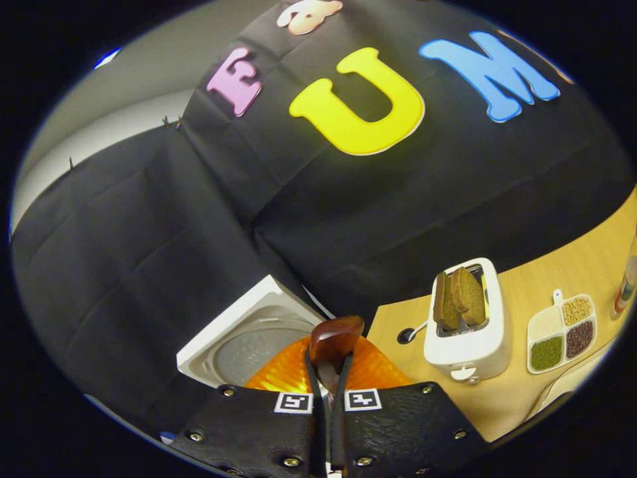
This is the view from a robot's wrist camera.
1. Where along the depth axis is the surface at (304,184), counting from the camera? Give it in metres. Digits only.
0.608
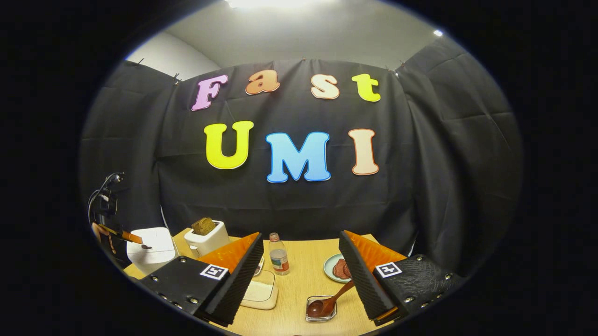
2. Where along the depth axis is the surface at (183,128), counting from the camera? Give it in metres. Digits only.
0.733
